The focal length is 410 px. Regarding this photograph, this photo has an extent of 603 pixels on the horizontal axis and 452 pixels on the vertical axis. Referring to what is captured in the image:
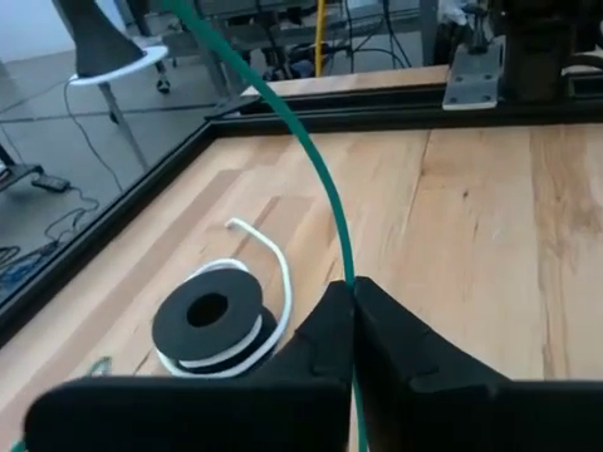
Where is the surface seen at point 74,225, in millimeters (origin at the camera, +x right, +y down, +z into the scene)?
(-1093, -3, 1996)

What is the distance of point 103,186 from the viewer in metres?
2.277

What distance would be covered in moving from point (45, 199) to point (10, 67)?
3.877 meters

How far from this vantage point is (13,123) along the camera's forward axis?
361.9cm

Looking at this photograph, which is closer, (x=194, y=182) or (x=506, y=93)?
(x=506, y=93)

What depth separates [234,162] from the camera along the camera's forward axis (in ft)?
1.516

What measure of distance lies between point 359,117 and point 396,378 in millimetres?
403

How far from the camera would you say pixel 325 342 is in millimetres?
69

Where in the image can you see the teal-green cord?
[319, 176]

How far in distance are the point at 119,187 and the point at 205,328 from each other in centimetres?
220.3

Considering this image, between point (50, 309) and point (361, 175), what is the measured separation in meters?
0.285

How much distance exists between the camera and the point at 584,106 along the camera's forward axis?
34.7cm

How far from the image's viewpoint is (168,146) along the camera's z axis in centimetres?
248.8

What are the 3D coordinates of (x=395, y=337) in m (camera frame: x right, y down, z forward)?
(0.017, 0.020, 0.071)

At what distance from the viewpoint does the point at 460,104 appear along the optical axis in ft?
1.280

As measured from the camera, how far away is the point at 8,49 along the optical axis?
15.550 feet

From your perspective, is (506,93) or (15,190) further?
(15,190)
